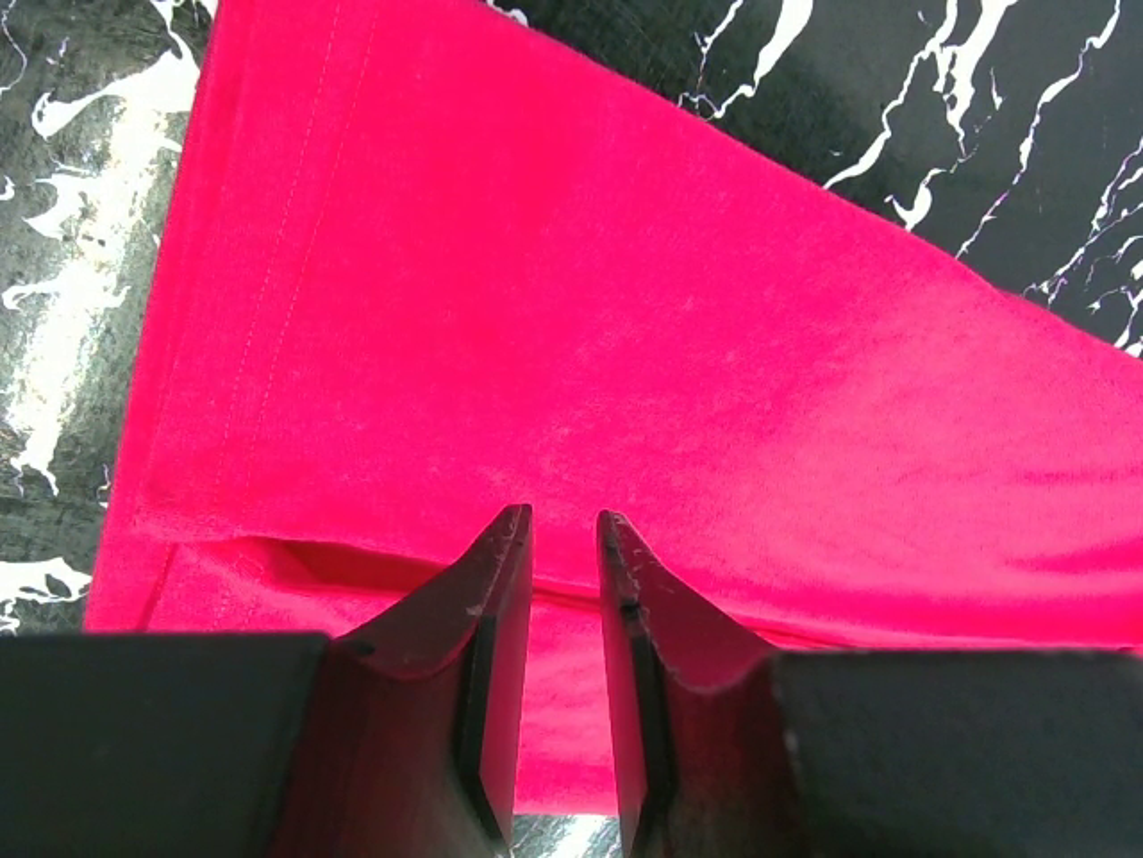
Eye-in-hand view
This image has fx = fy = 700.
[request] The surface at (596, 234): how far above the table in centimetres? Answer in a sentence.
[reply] It's 0.0 cm up.
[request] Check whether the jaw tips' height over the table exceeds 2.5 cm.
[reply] yep
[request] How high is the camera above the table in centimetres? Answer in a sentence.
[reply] It's 17.5 cm up.
